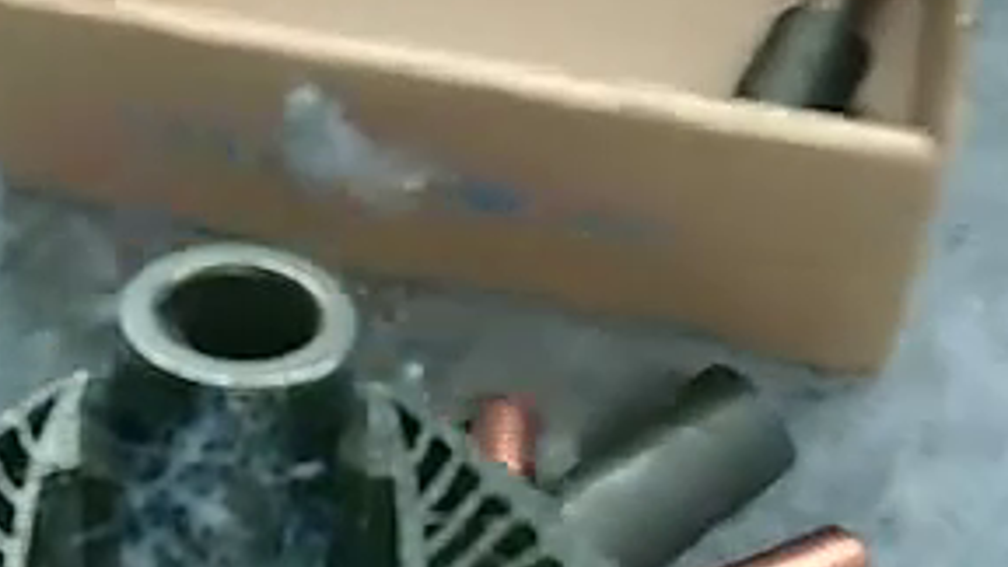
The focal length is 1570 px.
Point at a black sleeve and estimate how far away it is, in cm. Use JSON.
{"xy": [215, 512], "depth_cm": 10.9}
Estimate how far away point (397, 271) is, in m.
0.26
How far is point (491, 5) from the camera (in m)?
0.29
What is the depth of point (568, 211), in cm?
22.8
